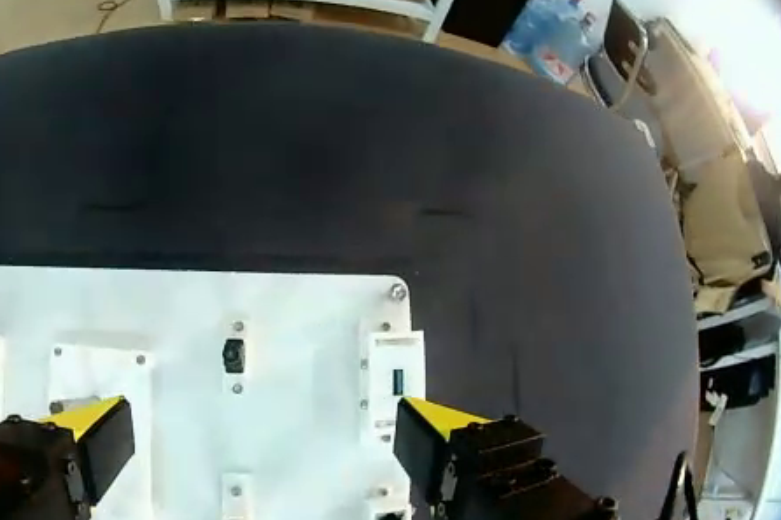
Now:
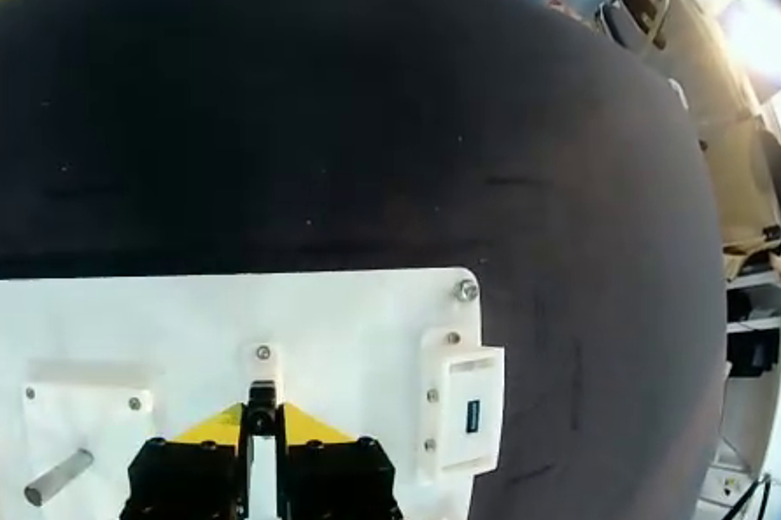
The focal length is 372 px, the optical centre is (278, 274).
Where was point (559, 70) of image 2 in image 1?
[506, 120]
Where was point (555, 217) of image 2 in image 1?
[488, 241]
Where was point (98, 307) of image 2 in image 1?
[118, 289]
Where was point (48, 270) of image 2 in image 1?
[81, 261]
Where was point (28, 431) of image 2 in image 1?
[51, 381]
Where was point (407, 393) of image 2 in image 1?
[348, 365]
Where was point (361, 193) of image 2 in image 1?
[319, 219]
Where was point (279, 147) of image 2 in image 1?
[260, 184]
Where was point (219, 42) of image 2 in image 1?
[222, 103]
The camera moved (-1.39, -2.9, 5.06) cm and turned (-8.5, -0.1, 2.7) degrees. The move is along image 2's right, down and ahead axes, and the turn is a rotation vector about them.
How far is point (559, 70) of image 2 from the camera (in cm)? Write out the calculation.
In image 1: (506, 120)
Lens distortion: too large to triangulate
Depth ≈ 17.3 cm
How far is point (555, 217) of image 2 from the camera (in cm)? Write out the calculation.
In image 1: (488, 241)
Lens distortion: too large to triangulate
Depth ≈ 15.7 cm
